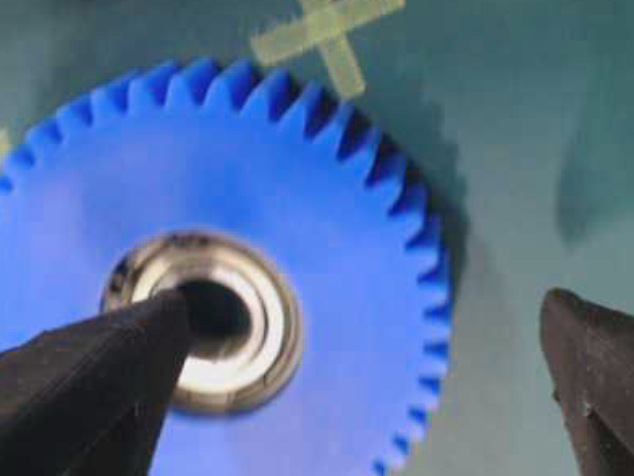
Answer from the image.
> Need depth of pixel (x=371, y=110) from the camera.
(1) 8.7 centimeters
(2) 18.3 centimeters
(2)
> Tell me how far into the scene pixel (x=463, y=368) sits, measured from the camera.
(1) 5.3 centimeters
(2) 19.5 centimeters
(3) 10.2 centimeters
(4) 2.8 centimeters
(2)
> Of pixel (x=84, y=250) and pixel (x=63, y=442), which sits deeper in the scene?
(1) pixel (x=84, y=250)
(2) pixel (x=63, y=442)
(1)
> How far is pixel (x=227, y=345) from me, looking through this camera?
(1) 9.4 centimeters
(2) 18.4 centimeters
(3) 36.1 centimeters
(2)
> Is pixel (x=71, y=204) out past 24 centimeters from the camera?
(1) No
(2) Yes
(1)
> What's the camera's distance to pixel (x=468, y=59)?
(1) 12.3 centimeters
(2) 17.8 centimeters
(3) 8.5 centimeters
(2)
